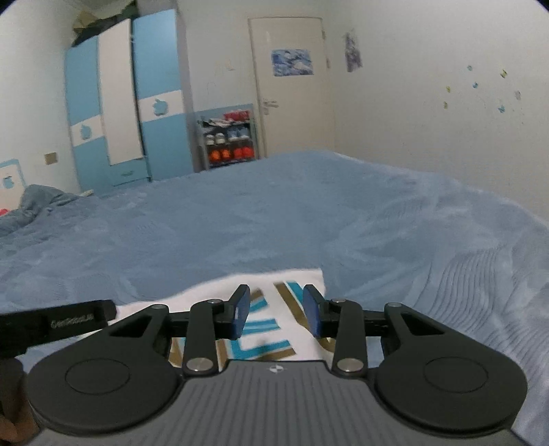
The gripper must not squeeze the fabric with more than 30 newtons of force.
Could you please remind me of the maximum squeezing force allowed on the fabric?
The maximum squeezing force allowed is 30 newtons.
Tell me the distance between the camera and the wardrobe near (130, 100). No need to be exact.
Roughly 62 inches
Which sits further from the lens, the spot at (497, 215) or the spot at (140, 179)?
The spot at (140, 179)
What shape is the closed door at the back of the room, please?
A tall rectangle
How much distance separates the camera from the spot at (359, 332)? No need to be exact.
Roughly 3 inches
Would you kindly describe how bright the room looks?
The room looks bright and evenly lit.
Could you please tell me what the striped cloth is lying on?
A bed with a blue-grey sheet
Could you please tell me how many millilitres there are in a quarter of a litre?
250 millilitres
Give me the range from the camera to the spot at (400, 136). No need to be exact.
Roughly 59 inches
